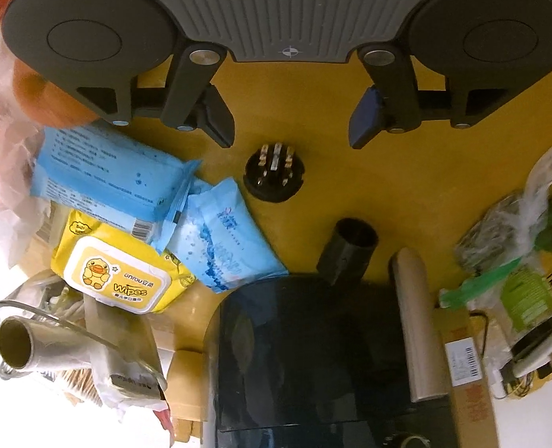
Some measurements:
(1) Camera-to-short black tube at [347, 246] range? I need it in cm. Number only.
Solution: 22.8
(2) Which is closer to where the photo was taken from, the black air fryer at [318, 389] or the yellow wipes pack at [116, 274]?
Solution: black air fryer
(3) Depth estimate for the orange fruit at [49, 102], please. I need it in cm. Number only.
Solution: 10.9
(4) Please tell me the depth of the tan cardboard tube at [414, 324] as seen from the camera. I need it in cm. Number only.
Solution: 19.5
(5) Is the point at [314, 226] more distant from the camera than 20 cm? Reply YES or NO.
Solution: YES.
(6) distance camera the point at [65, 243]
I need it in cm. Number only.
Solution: 20.4
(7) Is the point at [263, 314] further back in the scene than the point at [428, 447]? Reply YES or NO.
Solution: YES.
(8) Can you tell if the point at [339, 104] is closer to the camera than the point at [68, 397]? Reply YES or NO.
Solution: YES.
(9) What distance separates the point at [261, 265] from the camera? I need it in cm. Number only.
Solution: 26.8
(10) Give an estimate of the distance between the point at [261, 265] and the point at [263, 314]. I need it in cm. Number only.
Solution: 4.5
